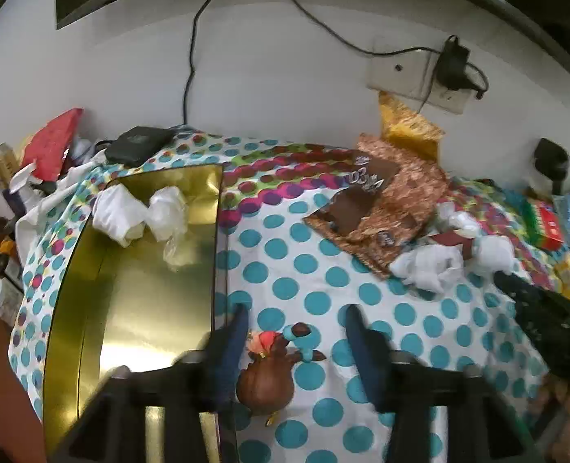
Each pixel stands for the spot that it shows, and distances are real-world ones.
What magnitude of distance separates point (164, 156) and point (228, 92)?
0.152 meters

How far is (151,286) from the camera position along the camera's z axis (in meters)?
0.222

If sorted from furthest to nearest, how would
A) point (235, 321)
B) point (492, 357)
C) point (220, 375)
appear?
point (492, 357)
point (235, 321)
point (220, 375)

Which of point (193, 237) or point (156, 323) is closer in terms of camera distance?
point (156, 323)

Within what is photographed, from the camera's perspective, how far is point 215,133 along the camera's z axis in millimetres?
430

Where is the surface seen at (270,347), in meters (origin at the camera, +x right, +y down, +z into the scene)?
(-0.010, 0.072, 0.144)

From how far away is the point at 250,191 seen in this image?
32.2 cm

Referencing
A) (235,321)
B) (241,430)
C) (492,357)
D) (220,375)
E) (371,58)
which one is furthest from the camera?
(371,58)

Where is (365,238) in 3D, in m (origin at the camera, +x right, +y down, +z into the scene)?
(0.082, 0.007, 0.246)

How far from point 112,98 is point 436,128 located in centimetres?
57.4

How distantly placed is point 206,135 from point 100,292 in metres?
0.320

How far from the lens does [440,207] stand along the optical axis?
0.898 ft

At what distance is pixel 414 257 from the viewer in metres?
0.217

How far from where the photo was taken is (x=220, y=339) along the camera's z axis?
0.089 m

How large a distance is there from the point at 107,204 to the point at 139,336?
0.443ft

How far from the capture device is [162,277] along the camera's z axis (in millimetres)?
230

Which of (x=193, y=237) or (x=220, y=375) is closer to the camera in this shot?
(x=220, y=375)

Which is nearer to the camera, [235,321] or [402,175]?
[235,321]

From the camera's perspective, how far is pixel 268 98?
1.206 feet

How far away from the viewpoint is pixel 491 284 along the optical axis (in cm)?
22.9

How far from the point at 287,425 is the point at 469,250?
255 mm

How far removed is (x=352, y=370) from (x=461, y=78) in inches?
14.94

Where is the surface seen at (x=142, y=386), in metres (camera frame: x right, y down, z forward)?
(-0.049, 0.051, 0.062)
